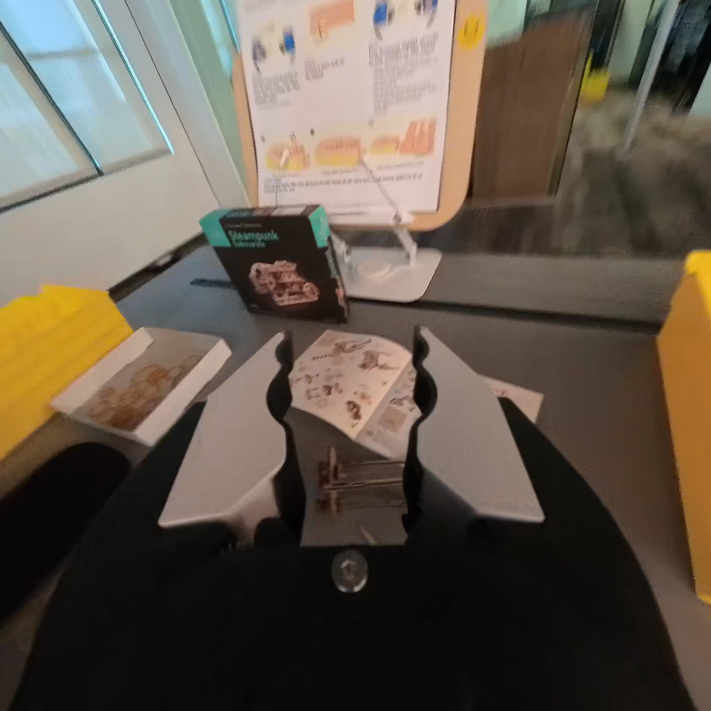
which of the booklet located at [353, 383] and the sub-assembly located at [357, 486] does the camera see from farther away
booklet
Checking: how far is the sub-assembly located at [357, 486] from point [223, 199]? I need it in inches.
149
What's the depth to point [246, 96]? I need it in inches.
17
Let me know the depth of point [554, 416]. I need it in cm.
31
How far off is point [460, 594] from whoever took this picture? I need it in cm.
5
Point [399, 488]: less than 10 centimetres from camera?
No
